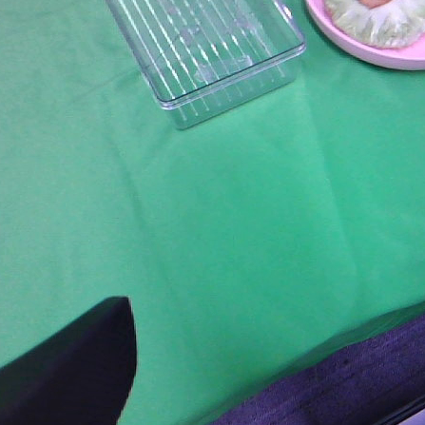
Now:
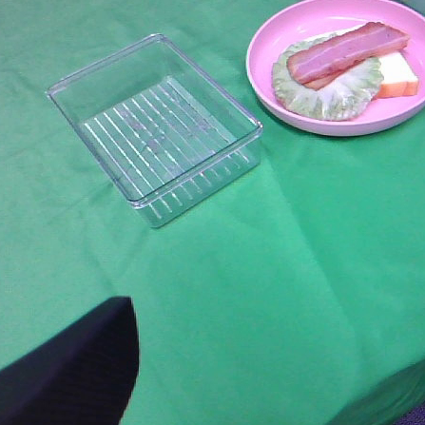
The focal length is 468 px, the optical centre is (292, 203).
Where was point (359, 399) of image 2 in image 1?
[348, 330]
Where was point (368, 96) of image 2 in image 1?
[423, 27]
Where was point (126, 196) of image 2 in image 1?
[156, 93]
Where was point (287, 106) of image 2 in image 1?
[335, 21]
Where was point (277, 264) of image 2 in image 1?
[294, 191]
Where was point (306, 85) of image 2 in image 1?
[361, 0]
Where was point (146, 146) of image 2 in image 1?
[179, 36]
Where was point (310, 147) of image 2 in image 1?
[349, 73]
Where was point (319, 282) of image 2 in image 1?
[332, 217]
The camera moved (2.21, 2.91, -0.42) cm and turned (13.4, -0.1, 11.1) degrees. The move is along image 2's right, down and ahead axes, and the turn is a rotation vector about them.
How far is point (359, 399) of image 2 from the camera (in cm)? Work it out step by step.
Match in image 1: (348, 330)
Lens distortion: small
With the camera's turn undone = (348, 330) rotated by (-13.4, 0.1, -11.1) degrees = (391, 442)
Parallax in y = 442 - 399 = 43 px
Pixels from centre = 442 - 203 = 239 px
Depth = (focal length * move down - pixels from centre * move ahead) / parallax = (468 * 2.91 - 239 * (-0.42)) / 43 = (1361.88 - (-100.38)) / 43 = 1462.26 / 43 = 34.0 cm
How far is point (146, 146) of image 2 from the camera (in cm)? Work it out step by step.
Match in image 1: (179, 36)
Lens distortion: small
With the camera's turn undone = (179, 36) rotated by (-13.4, 0.1, -11.1) degrees = (167, 174)
Parallax in y = 174 - 146 = 28 px
Pixels from centre = 174 - 203 = -29 px
Depth = (focal length * move down - pixels from centre * move ahead) / parallax = (468 * 2.91 - (-29) * (-0.42)) / 28 = (1361.88 - 12.18) / 28 = 1349.7 / 28 = 48.2 cm
